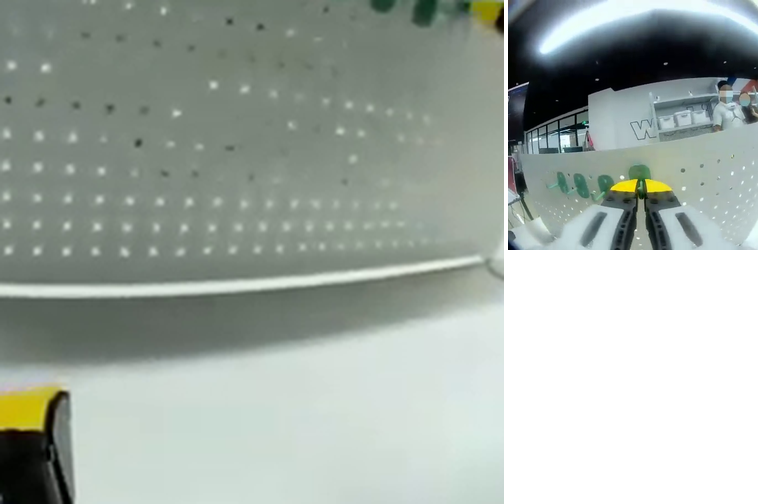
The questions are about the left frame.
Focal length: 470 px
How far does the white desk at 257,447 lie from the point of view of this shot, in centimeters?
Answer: 33.0 centimeters.
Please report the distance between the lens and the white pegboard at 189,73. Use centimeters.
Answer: 33.1 centimeters.
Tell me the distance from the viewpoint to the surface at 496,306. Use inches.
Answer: 21.9 inches.
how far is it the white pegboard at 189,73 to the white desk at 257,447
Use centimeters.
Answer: 28.1 centimeters.
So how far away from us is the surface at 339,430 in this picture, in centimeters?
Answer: 35.7 centimeters.
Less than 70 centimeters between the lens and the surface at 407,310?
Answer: Yes.
